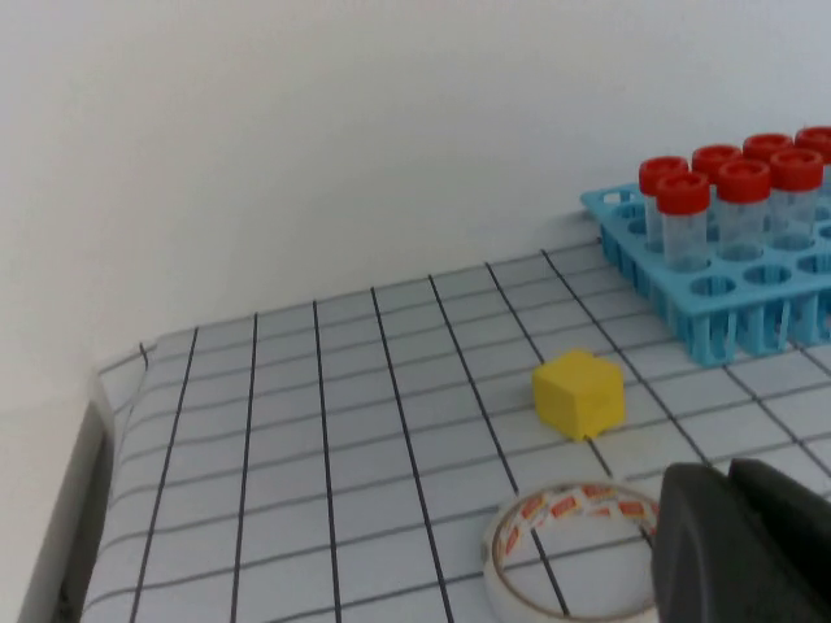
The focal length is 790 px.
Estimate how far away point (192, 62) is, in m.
0.565
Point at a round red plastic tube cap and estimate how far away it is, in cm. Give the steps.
Pixel: (795, 168)
Edges: (796, 148), (796, 191)
Size in pixels = 191 - 148 = 43 px
True size: about 2.6 cm
Depth = focal length * true size / size in pixels = 790 * 2.6 / 43 = 47.8 cm
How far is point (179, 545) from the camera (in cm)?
44.3
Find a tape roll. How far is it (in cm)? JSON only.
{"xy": [558, 502], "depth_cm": 41.0}
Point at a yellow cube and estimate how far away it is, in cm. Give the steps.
Pixel: (578, 388)
Edges: (573, 350), (585, 437)
Size in pixels = sqrt((585 - 573)^2 + (437 - 350)^2) = 88 px
True size: about 5.3 cm
Depth = focal length * true size / size in pixels = 790 * 5.3 / 88 = 47.6 cm
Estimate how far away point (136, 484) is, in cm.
50.2
